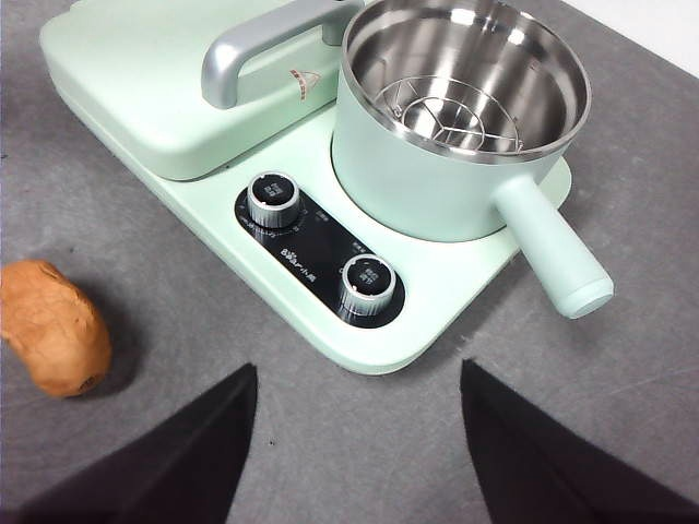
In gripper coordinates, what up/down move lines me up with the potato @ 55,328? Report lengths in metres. It's 0.065 metres down.
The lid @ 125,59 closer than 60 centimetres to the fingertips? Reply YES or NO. YES.
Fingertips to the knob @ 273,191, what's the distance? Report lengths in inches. It's 8.5 inches.
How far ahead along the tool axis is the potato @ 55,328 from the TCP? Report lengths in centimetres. Still 14.4 centimetres.
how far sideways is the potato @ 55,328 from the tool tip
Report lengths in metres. Something like 0.173 metres left.
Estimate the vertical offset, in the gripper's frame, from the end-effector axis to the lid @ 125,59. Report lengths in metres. It's 0.078 metres up in the gripper's frame.
